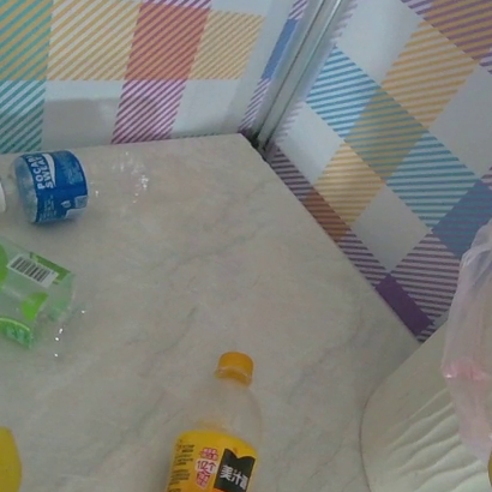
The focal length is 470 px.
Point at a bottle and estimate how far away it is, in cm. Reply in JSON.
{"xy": [215, 455], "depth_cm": 31.7}
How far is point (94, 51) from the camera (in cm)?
47.6
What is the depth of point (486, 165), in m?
0.53
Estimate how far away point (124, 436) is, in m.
0.36
